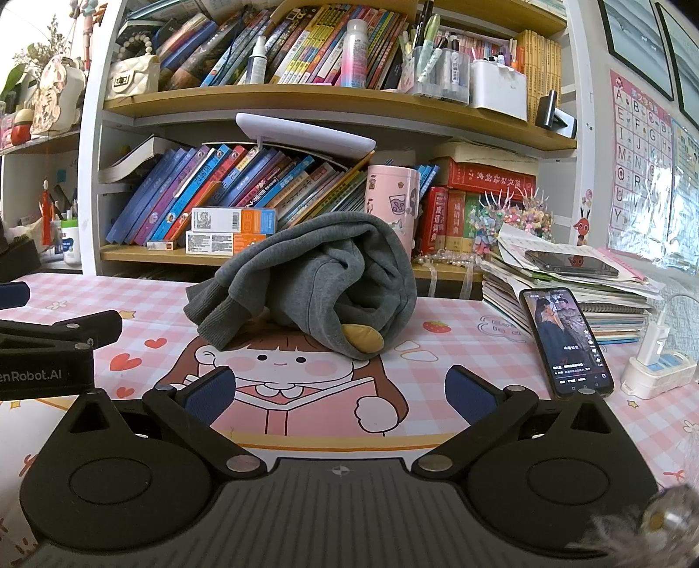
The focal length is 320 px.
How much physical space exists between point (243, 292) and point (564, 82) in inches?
29.37

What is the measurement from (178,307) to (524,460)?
430 millimetres

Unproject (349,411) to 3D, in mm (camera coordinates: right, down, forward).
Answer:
(9, 92, 238)

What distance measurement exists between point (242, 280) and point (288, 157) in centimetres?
32.9

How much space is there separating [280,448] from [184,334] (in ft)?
0.660

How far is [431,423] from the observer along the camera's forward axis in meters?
0.226

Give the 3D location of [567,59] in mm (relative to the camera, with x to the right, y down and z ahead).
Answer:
(498, -502, 435)

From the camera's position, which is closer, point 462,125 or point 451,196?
point 462,125

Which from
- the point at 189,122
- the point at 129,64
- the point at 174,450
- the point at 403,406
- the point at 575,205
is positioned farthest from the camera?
the point at 189,122

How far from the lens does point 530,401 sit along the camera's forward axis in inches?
2.76

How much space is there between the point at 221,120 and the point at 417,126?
388mm

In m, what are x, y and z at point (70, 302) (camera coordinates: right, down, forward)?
(-0.400, 0.018, 0.367)

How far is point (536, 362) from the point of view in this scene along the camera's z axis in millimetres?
320

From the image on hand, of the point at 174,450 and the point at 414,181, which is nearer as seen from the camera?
the point at 174,450

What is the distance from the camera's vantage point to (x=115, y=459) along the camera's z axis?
45mm

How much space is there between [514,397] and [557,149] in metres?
0.691

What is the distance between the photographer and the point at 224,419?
21.2 cm

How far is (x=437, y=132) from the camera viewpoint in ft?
1.838

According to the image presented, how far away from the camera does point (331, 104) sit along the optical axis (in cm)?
50.3

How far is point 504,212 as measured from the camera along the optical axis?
0.550m

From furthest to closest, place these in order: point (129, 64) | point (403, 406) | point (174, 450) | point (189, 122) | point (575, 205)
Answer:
point (189, 122), point (575, 205), point (129, 64), point (403, 406), point (174, 450)

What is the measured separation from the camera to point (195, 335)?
1.090ft
